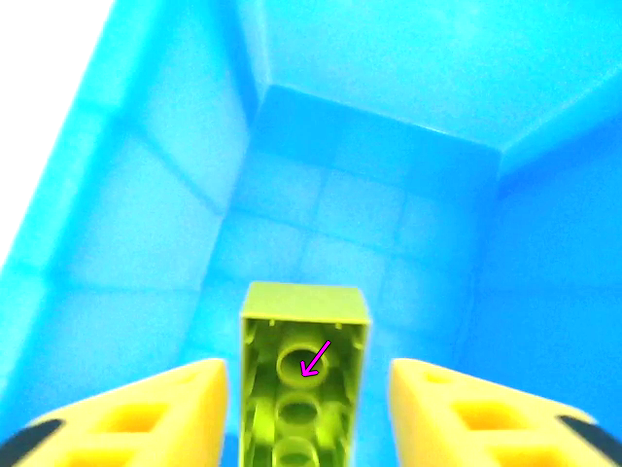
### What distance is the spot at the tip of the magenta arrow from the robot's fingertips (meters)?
0.009

